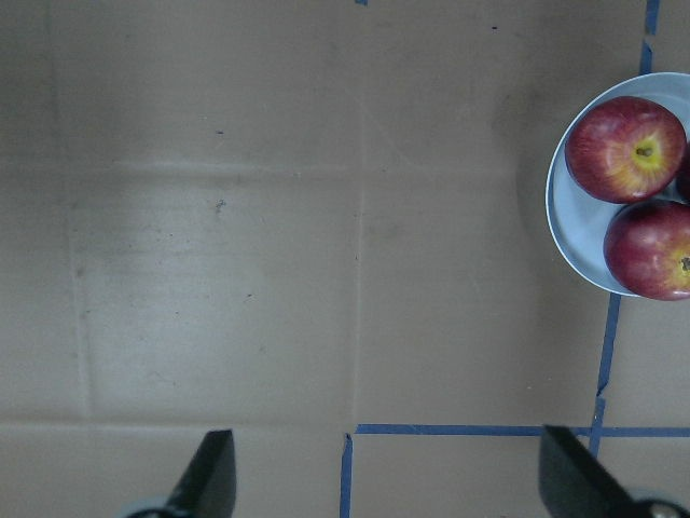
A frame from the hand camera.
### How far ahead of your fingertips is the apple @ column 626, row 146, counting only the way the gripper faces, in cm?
~20.8 cm

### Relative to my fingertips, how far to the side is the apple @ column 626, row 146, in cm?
Right: 18.4 cm

